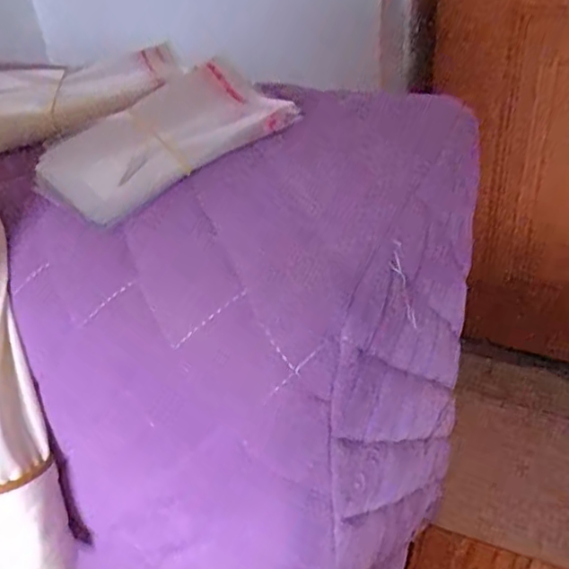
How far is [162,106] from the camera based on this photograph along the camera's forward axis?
28.0 centimetres

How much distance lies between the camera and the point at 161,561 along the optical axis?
0.242 meters

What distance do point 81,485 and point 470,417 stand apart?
1081mm

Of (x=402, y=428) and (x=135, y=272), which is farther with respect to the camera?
(x=402, y=428)

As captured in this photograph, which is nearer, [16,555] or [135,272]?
[135,272]

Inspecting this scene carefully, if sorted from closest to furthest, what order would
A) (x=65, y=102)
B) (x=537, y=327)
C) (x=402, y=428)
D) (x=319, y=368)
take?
(x=319, y=368) < (x=402, y=428) < (x=65, y=102) < (x=537, y=327)

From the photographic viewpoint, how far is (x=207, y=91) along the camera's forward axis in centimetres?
28.5

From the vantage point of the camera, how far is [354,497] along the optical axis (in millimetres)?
225

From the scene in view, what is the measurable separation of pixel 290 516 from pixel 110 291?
0.333ft

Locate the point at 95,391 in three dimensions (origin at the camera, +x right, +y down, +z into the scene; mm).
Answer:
(-71, 40, 223)

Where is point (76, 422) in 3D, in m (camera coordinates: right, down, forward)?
(-0.083, 0.055, 0.237)

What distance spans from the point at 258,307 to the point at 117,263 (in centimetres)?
6.5

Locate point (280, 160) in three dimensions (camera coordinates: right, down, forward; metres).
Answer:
(-0.002, -0.049, 0.235)

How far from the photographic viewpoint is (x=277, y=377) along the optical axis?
180 millimetres

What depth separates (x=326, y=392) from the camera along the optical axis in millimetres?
190

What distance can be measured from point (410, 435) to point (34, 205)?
0.198 metres

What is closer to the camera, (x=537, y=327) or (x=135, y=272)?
(x=135, y=272)

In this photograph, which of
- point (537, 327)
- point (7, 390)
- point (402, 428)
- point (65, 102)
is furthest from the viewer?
point (537, 327)

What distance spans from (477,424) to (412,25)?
110.6 centimetres

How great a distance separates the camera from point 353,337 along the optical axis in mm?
188

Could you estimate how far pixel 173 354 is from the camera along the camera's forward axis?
7.75 inches

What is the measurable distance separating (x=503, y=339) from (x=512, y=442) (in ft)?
0.647

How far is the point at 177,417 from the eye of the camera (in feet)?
0.670
